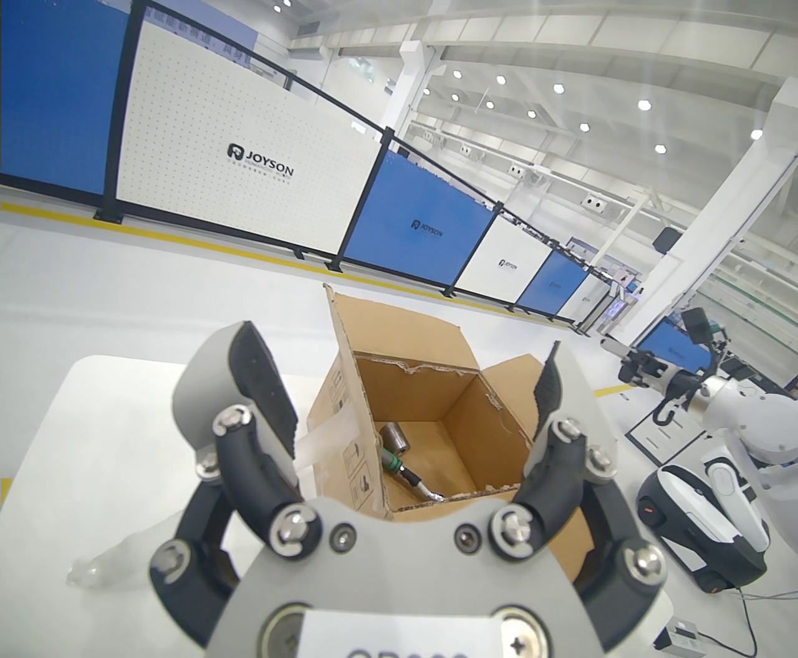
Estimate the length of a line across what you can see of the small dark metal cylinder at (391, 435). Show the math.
Real size ≈ 6.2 cm
Edge pixels: (384, 423), (401, 454)
Size in the image = √((401 − 384)² + (454 − 423)²) = 35 px
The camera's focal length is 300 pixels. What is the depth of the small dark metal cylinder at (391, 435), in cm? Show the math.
Distance = focal length × real size / size in the image = 300 × 6.2 / 35 = 53.1 cm
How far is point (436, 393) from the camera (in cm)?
59.7
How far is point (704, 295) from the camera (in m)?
6.792
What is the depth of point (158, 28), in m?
1.268
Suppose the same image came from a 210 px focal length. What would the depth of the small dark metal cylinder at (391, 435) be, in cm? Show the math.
Distance = focal length × real size / size in the image = 210 × 6.2 / 35 = 37.2 cm
